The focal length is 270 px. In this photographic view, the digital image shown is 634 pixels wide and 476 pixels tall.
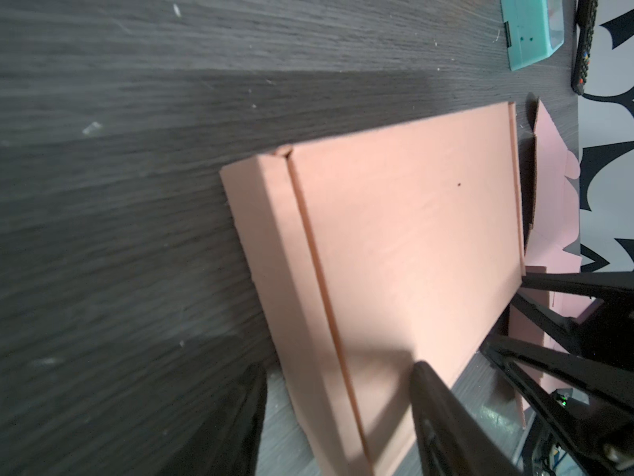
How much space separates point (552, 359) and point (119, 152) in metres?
0.20

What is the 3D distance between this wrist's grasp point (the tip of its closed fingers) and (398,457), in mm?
31

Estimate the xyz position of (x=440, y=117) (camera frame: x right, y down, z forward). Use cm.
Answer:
(5.0, -4.5, 10.2)

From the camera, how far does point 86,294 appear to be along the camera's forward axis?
7.7cm

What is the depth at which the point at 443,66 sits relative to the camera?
0.553 feet

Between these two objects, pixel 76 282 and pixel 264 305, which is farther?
pixel 264 305

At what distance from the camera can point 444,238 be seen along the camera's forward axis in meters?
0.11

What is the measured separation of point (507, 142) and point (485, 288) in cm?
7.9

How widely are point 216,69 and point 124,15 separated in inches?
0.99

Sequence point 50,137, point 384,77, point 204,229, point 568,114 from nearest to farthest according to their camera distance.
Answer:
point 50,137
point 204,229
point 384,77
point 568,114

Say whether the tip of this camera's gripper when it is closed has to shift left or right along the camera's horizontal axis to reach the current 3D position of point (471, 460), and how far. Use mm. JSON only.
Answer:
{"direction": "right", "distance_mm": 25}

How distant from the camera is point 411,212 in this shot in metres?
0.09

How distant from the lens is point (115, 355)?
0.267 feet

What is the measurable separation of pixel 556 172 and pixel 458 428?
40.1 cm

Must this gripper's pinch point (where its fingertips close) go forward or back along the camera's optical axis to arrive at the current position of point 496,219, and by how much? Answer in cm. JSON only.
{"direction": "forward", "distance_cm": 4.3}

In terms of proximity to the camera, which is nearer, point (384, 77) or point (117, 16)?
point (117, 16)

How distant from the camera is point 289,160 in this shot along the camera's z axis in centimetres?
6.5

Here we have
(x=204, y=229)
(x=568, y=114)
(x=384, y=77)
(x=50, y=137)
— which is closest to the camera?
(x=50, y=137)

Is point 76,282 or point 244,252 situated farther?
point 244,252

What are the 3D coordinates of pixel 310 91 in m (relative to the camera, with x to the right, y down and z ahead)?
(-0.002, -0.059, 0.112)

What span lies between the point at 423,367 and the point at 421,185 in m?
0.06

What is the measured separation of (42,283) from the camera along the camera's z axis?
72 mm

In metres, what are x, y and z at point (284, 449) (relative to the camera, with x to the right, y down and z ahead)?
(-0.013, 0.082, 0.116)

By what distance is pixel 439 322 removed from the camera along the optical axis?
0.11 metres

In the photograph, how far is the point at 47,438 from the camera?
0.07m

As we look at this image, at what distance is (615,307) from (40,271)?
271mm

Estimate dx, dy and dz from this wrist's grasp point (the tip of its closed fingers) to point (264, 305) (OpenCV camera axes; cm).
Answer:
(-2.5, -2.4, 0.5)
